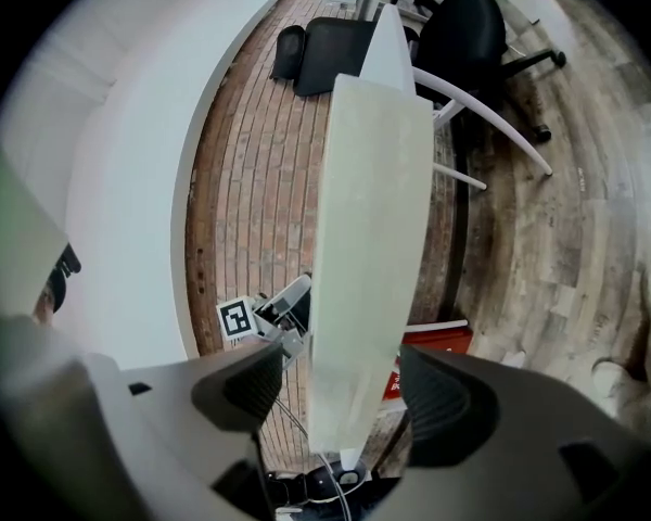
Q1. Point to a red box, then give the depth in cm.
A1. x=447, y=339, 71.0 centimetres

